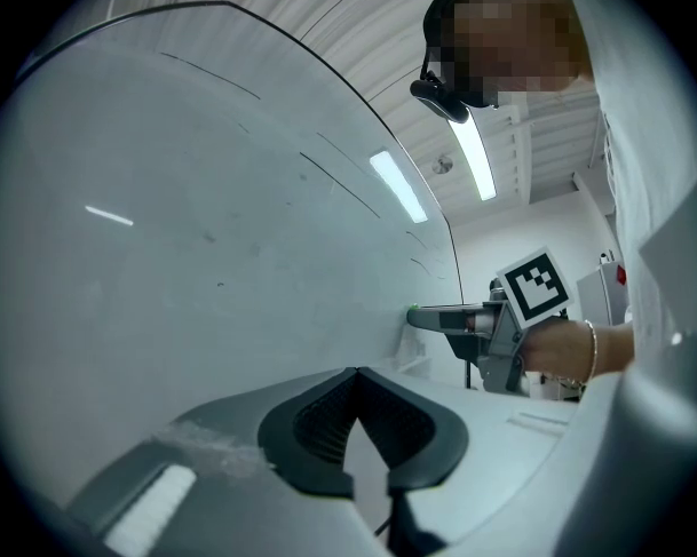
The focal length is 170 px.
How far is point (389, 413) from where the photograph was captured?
7.4 centimetres

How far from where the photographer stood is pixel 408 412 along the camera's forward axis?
64mm

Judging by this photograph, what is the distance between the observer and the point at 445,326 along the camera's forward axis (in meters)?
0.192

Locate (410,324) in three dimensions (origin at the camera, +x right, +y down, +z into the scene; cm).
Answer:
(8.3, 6.2, 22.1)

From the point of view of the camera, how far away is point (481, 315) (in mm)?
169

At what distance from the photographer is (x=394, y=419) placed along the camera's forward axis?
0.071 metres

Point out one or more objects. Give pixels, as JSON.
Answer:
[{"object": "whiteboard", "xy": [210, 213]}]

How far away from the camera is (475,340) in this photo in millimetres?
194

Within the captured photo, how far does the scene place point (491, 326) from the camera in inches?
6.28

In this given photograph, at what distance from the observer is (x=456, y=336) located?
0.211 meters
